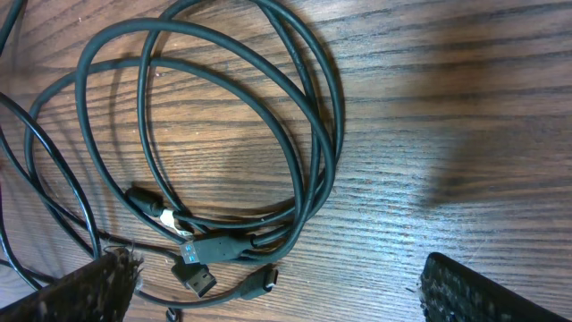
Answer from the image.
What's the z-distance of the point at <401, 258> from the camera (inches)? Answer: 4.9
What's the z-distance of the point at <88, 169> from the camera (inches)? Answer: 7.2
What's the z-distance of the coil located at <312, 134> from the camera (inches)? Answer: 4.5
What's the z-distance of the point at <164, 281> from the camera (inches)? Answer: 8.1
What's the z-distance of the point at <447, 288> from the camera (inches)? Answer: 3.2
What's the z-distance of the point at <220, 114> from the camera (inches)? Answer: 5.0
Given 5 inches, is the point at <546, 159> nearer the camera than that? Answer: yes
